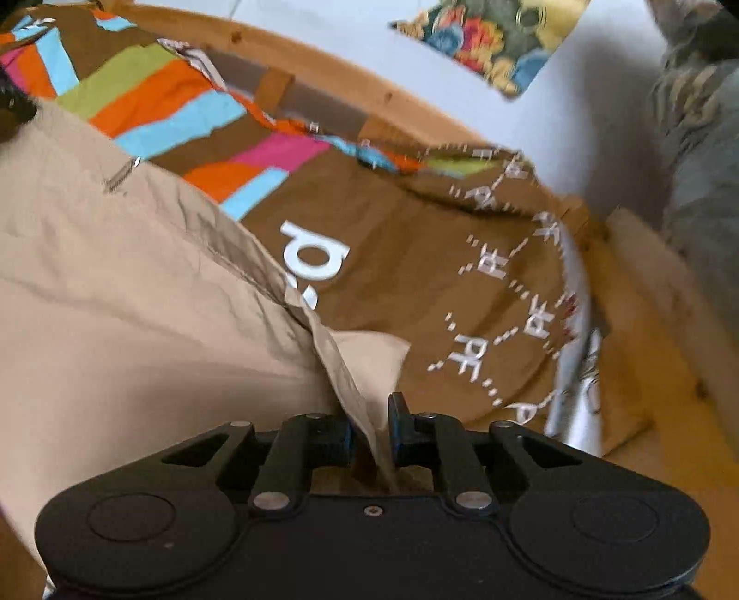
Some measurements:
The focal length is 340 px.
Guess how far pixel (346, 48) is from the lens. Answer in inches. ~17.4 inches.
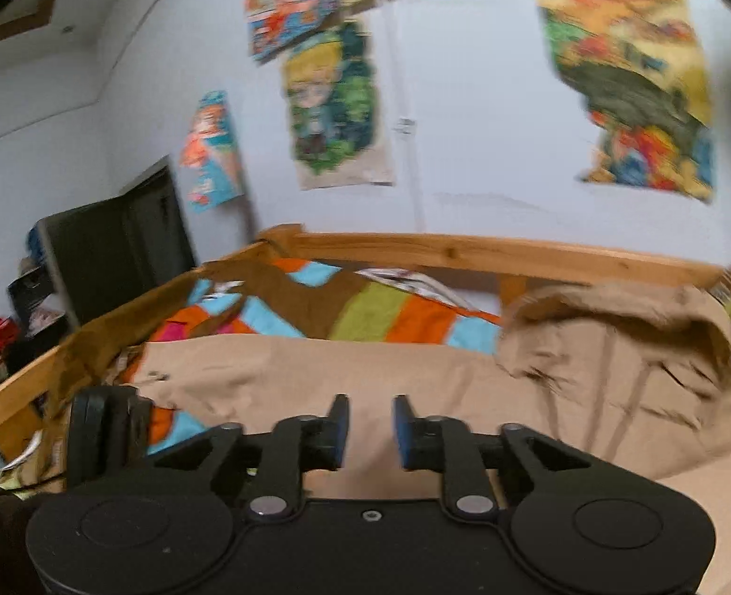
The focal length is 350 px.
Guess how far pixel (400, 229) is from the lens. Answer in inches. ~28.0 inches.
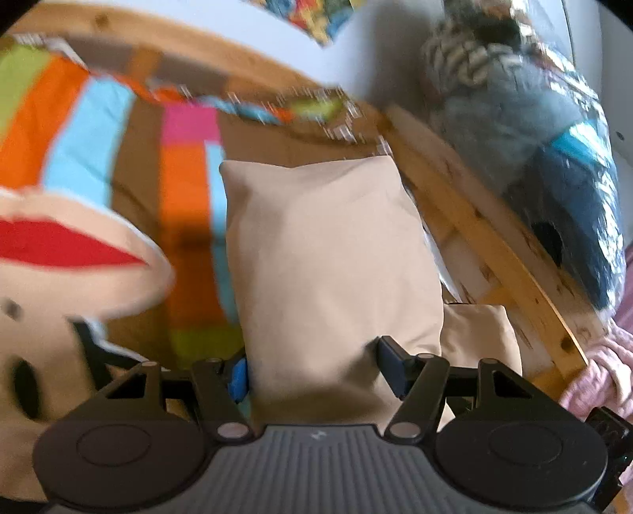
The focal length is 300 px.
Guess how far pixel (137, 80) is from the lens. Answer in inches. ~13.2 inches.
